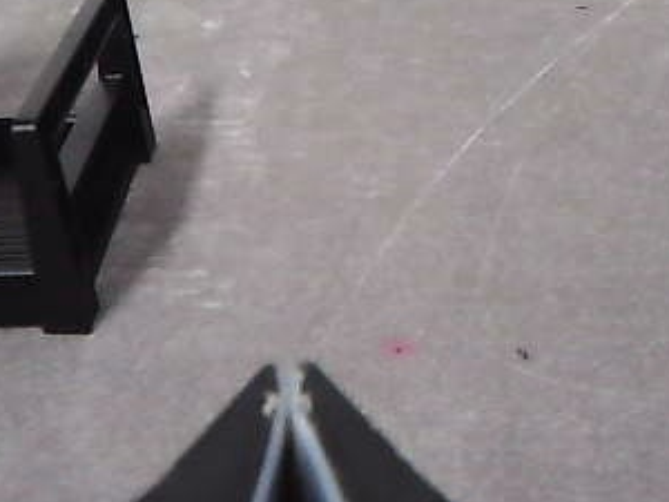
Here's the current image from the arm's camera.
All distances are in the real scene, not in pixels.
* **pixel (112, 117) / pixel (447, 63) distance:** 16.5 cm
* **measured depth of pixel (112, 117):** 37.6 cm
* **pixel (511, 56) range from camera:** 46.3 cm
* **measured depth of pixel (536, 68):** 45.4 cm
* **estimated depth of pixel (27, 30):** 53.3 cm
